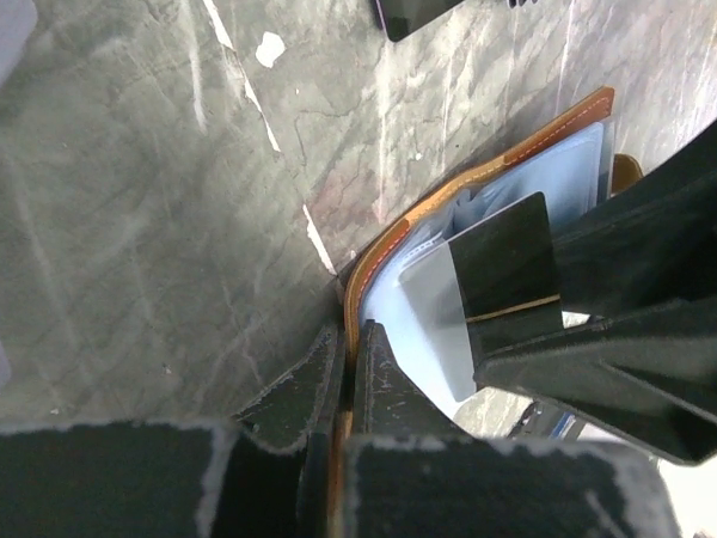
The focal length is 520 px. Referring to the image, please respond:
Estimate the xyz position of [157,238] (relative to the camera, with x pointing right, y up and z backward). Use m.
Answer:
(-0.041, 0.006, -0.106)

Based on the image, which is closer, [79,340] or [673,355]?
[79,340]

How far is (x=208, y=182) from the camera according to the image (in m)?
0.11

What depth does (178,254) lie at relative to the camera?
111mm

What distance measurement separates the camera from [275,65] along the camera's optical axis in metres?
0.11

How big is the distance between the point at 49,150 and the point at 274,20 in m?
0.05

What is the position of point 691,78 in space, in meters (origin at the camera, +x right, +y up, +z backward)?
(0.220, 0.126, -0.329)

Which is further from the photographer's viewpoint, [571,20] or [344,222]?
[571,20]

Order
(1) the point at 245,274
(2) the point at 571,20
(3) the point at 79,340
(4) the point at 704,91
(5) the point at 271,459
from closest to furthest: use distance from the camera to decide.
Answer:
(5) the point at 271,459 < (3) the point at 79,340 < (1) the point at 245,274 < (2) the point at 571,20 < (4) the point at 704,91

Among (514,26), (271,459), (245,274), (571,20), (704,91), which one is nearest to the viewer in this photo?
(271,459)

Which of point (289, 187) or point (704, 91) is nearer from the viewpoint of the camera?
point (289, 187)

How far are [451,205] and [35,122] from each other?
0.12 metres

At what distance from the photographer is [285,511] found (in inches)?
2.07

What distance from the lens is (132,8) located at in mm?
89

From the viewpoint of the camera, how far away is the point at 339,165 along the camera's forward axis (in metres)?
0.14

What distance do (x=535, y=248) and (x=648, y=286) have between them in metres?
0.05

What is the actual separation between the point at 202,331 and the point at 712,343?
0.13 m

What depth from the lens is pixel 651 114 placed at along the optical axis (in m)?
0.30

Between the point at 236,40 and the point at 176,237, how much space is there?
0.04m

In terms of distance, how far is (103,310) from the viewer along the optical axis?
4.07 inches

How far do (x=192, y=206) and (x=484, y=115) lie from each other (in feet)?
0.36

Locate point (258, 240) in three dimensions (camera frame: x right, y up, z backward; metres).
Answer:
(-0.024, 0.007, -0.125)

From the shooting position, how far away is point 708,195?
0.16 meters
